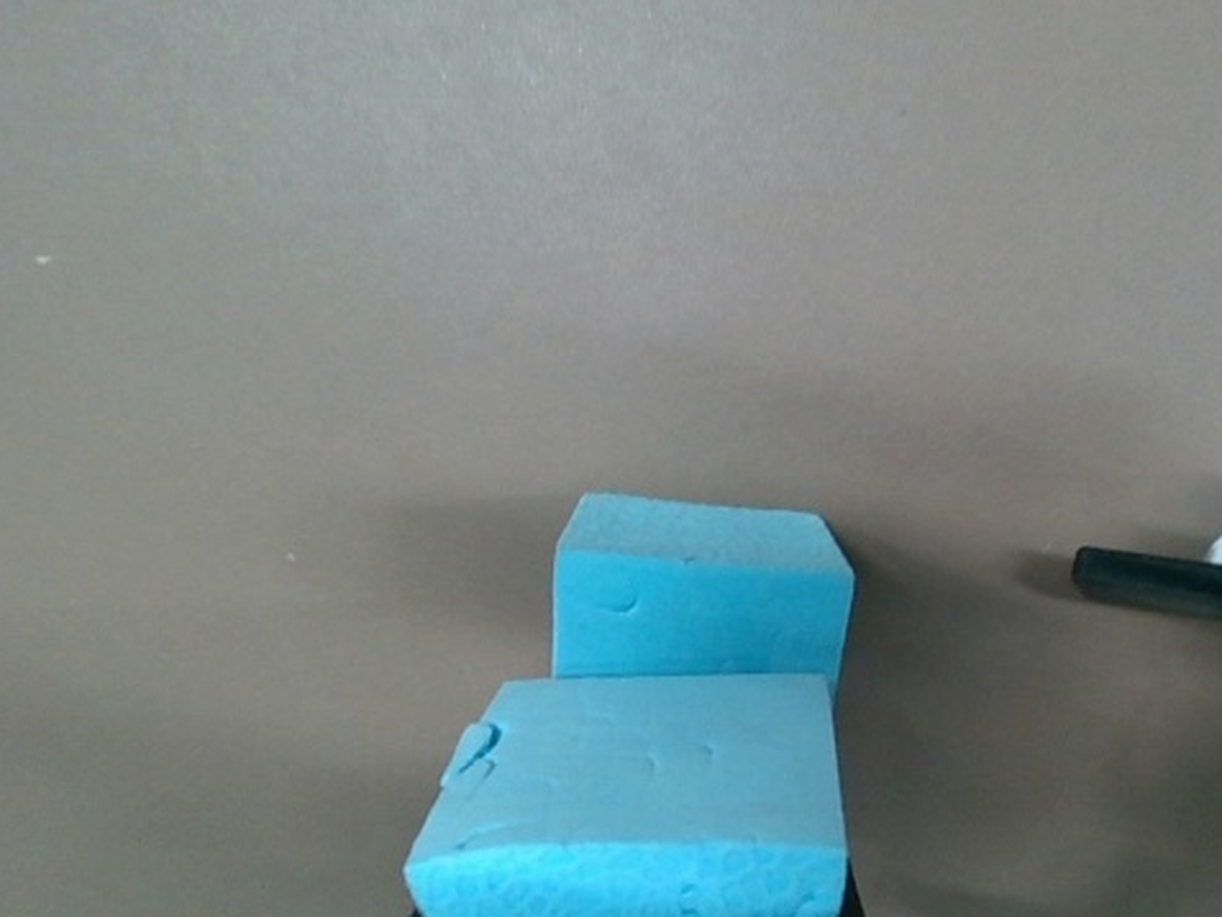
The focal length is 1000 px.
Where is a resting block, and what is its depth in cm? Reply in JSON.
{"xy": [664, 585], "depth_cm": 18.5}
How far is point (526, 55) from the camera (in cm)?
21.9
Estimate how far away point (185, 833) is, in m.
0.258
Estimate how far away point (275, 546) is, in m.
0.242
